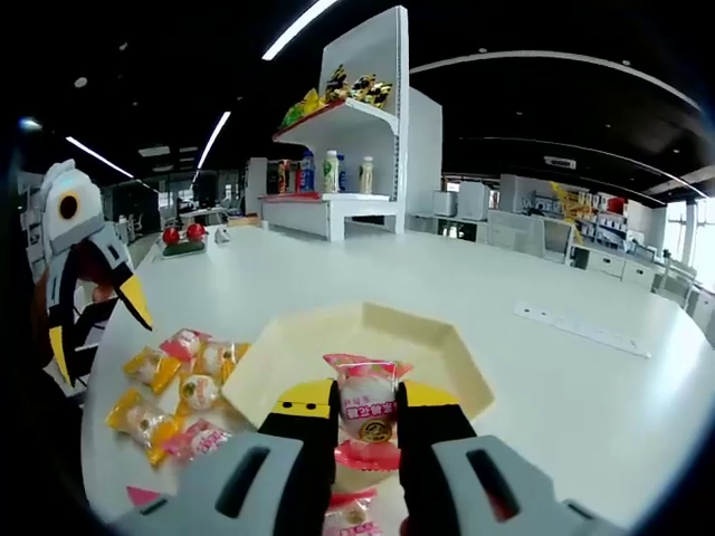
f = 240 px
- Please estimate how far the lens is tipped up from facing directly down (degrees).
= 72
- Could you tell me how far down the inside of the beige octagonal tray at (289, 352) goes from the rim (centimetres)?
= 2.6
